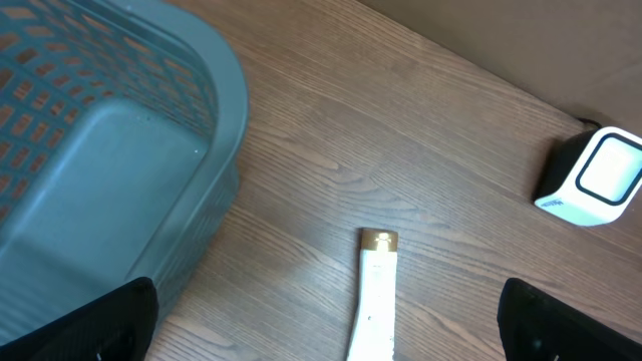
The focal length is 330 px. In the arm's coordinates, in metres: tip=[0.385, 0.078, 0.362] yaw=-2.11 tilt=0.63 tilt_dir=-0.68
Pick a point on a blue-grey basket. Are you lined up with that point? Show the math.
Blue-grey basket: at (123, 70)
Where the gripper would land if it went straight down: (294, 249)
Offset right in the picture ≈ -0.181 m
Offset up in the picture ≈ 0.180 m
Picture right, in the arm's axes = (cos(yaw), sin(yaw)) = (cos(-2.11), sin(-2.11)) = (-0.513, -0.858)
Picture up, in the arm's axes = (-sin(yaw), cos(yaw)) = (0.858, -0.513)
Move = offset right × picture right + offset up × picture up = -0.181 × (-0.513, -0.858) + 0.180 × (0.858, -0.513) = (0.247, 0.063) m
New position = tip + move = (0.385, 0.078) + (0.247, 0.063) = (0.632, 0.141) m
Length of the move = √(0.247² + 0.063²) = 0.255 m
Lined up (within 0.02 m)? 0.255 ≥ 0.02, so no
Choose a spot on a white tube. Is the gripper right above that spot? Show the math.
White tube: at (373, 331)
Where the gripper would land if it went straight down: (294, 249)
Offset right in the picture ≈ 0.104 m
Offset up in the picture ≈ -0.102 m
Picture right, in the arm's axes = (cos(yaw), sin(yaw)) = (cos(-2.11), sin(-2.11)) = (-0.513, -0.858)
Picture up, in the arm's axes = (-sin(yaw), cos(yaw)) = (0.858, -0.513)
Move = offset right × picture right + offset up × picture up = 0.104 × (-0.513, -0.858) + (-0.102) × (0.858, -0.513) = (-0.141, -0.037) m
New position = tip + move = (0.385, 0.078) + (-0.141, -0.037) = (0.244, 0.041) m
Length of the move = √((-0.141)² + (-0.037)²) = 0.146 m
Lined up (within 0.02 m)? 0.146 ≥ 0.02, so no
